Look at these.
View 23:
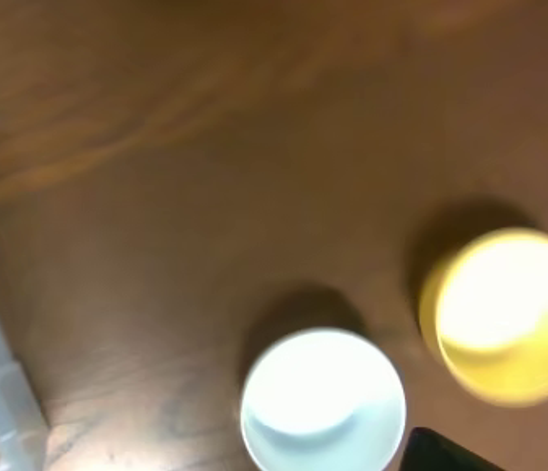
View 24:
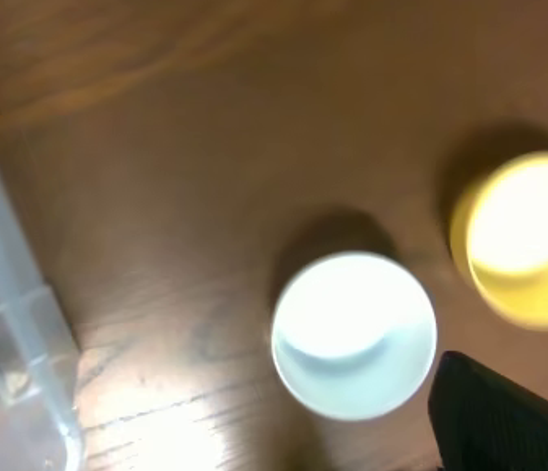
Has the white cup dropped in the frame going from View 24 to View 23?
yes
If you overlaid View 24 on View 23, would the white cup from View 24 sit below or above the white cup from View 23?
above
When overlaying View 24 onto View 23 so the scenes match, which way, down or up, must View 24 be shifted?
down
